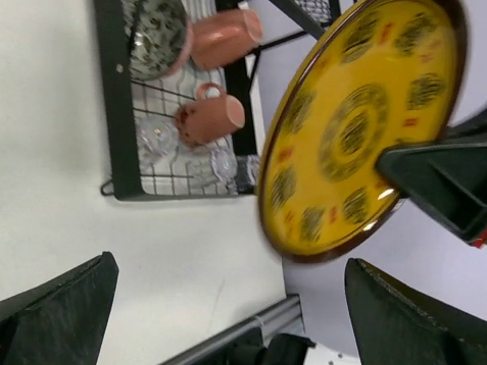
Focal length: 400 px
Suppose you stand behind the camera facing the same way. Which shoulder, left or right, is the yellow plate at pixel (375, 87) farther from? left
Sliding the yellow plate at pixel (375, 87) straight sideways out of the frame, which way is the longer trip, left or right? left
